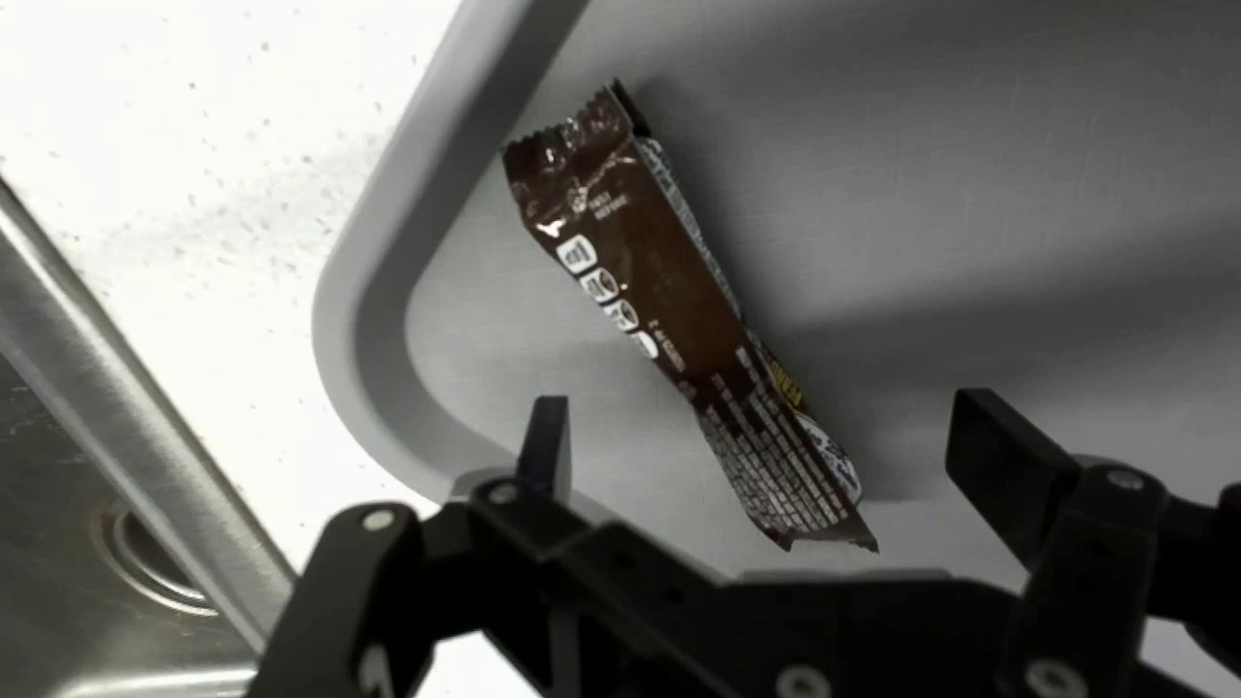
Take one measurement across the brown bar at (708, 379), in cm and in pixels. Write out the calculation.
True size: about 12.3 cm
Edge pixels: (555, 124), (804, 539)
Size in the image = sqrt((804 - 555)^2 + (539 - 124)^2) = 484 px
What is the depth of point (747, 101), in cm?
15.9
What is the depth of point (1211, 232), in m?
0.17
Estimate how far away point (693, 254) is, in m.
0.15
